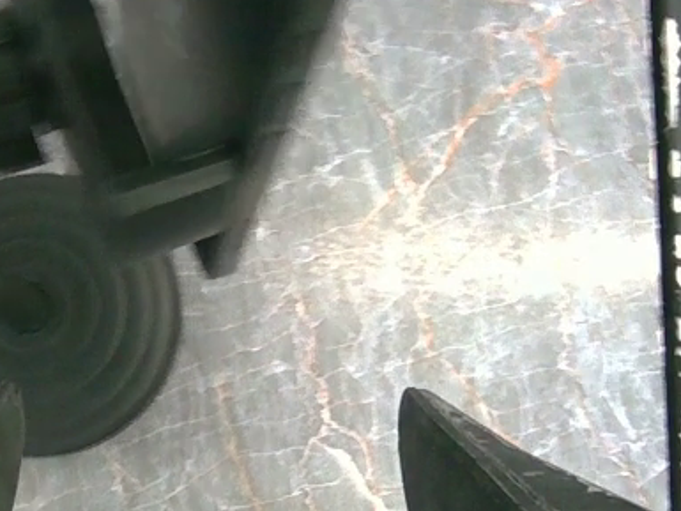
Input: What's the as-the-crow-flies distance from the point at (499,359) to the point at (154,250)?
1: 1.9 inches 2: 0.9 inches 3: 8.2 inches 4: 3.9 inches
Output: 3
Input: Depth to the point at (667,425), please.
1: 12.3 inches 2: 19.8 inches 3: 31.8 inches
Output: 1
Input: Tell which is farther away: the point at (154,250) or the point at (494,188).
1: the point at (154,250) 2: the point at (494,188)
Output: 2
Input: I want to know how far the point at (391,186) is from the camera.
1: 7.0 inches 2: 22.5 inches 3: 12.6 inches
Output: 3
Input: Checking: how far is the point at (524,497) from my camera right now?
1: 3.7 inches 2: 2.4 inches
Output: 1
